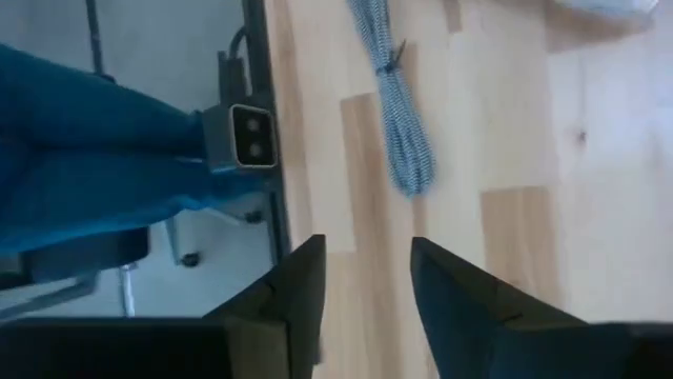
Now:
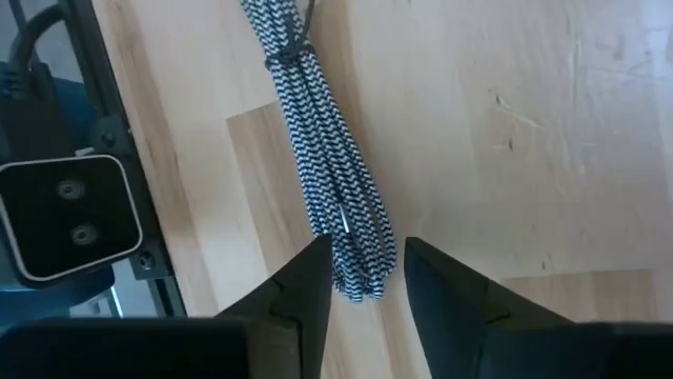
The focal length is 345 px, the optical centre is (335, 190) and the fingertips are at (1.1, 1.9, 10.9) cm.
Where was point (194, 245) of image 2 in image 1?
[302, 171]
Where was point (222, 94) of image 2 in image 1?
[339, 86]
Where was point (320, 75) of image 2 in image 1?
[402, 84]
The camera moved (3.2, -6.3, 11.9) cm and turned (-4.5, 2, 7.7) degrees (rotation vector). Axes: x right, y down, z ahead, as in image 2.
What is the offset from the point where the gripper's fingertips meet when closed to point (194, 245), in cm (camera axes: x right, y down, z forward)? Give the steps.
In image 1: (302, 171)
Lens distortion: small
Without the rotation = (302, 171) rotated by (4.5, -2, -7.7) degrees = (285, 149)
Shift in y = 149 - 245 = -96 px
Pixels from centre = 149 - 190 = -41 px
Depth = (focal length · move down - pixels from centre · move ahead) / shift = (345 · (-6.3) - (-41) · 11.9) / (-96) = (-2173.5 - (-487.9)) / (-96) = -1685.6 / (-96) = 17.6 cm
Right of the camera = (x - centre x) · depth / focal length = (194 - 335) · 17.6 / 345 = -7.2 cm
Down from the camera = (y - centre y) · depth / focal length = (245 - 190) · 17.6 / 345 = 2.8 cm
From the fingertips = (right, down, depth) - fingertips = (-7.2, 2.8, 17.6) - (1.1, 1.9, 10.9) = (-8.3, 0.9, 6.7) cm
Is that point where the fingertips would close? no
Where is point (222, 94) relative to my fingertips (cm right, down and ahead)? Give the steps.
In image 1: (339, 86)
Lens distortion: small
Without the rotation = (339, 86) rotated by (4.5, -2, -7.7) degrees = (311, 57)
Shift in x = 311 - 222 = 89 px
Pixels from centre = 311 - 335 = -24 px
Depth = (focal length · move right - pixels from centre · move ahead) / shift = (345 · 3.2 - (-24) · 11.9) / 89 = (1104 - (-285.6)) / 89 = 1389.6 / 89 = 15.6 cm
Right of the camera = (x - centre x) · depth / focal length = (222 - 335) · 15.6 / 345 = -5.1 cm
Down from the camera = (y - centre y) · depth / focal length = (94 - 190) · 15.6 / 345 = -4.3 cm
From the fingertips = (right, down, depth) - fingertips = (-5.1, -4.3, 15.6) - (1.1, 1.9, 10.9) = (-6.2, -6.2, 4.7) cm
Is that point where the fingertips would close? no
